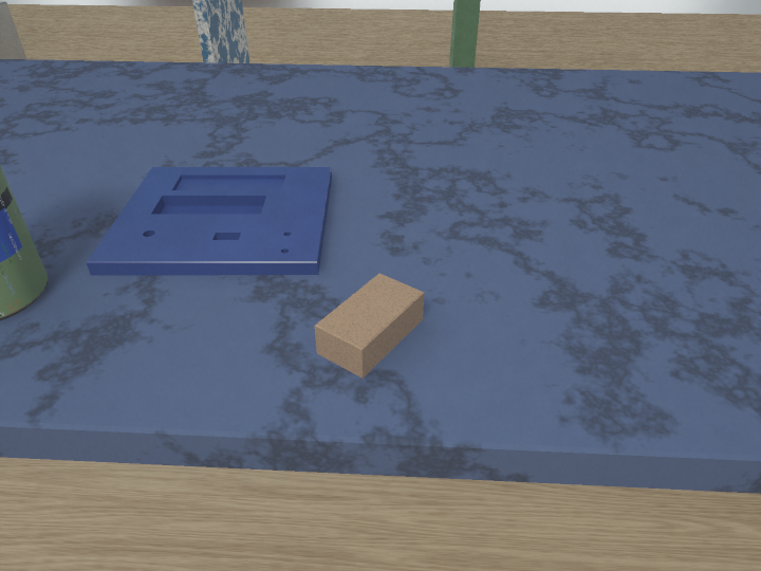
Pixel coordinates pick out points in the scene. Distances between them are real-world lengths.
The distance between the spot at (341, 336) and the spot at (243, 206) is 20.0 centimeters.
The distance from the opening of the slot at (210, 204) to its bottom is 0.9 centimeters.
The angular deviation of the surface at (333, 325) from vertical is 90°.
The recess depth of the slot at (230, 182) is 0.4 centimeters.
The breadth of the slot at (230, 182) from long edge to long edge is 2.7 centimeters.
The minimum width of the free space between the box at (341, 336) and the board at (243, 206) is 5.0 centimeters.
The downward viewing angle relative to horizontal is 37°.
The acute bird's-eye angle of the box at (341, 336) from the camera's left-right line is 54°.
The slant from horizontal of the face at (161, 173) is 0°.
